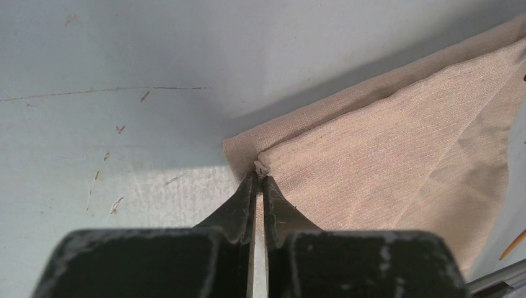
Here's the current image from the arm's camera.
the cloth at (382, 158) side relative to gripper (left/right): right
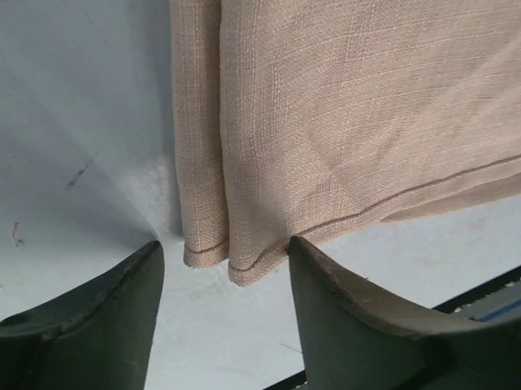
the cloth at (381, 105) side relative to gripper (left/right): right
